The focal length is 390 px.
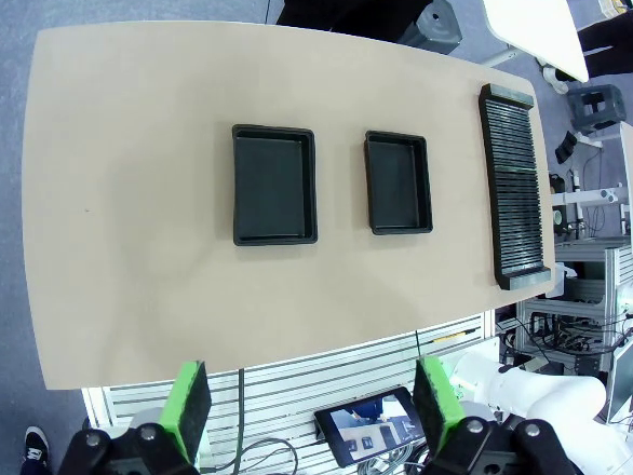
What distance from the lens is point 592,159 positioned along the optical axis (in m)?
2.656

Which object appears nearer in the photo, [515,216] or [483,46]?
[515,216]

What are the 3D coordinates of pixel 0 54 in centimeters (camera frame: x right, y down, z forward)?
(-127.6, -75.7, 106.7)

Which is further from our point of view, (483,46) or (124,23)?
(483,46)

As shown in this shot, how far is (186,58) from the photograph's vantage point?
0.578 m

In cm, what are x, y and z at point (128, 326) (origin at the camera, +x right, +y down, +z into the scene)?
(-28.9, 13.5, 53.8)

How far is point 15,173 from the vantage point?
113.3 cm

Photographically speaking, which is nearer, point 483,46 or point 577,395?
point 577,395

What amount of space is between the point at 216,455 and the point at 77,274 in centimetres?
47.4

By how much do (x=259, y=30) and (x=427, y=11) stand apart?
1123 millimetres

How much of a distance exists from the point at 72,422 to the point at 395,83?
62.53 inches

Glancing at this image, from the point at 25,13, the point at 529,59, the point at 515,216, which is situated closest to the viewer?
the point at 515,216

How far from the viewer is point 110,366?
52.4 centimetres

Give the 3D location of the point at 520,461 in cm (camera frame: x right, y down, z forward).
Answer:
(5.8, 6.3, 8.6)

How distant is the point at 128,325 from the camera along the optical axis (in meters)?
0.538

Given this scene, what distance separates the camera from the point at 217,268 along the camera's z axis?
1.962 feet

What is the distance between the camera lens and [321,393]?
814mm

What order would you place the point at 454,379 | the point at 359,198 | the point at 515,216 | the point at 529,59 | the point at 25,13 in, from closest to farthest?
the point at 359,198 → the point at 515,216 → the point at 454,379 → the point at 25,13 → the point at 529,59

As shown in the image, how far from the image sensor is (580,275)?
1.865m

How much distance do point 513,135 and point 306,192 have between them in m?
0.571

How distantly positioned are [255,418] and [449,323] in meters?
0.539

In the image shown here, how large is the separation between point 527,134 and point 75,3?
1.730 meters

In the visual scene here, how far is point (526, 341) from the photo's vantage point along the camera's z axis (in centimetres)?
194.7
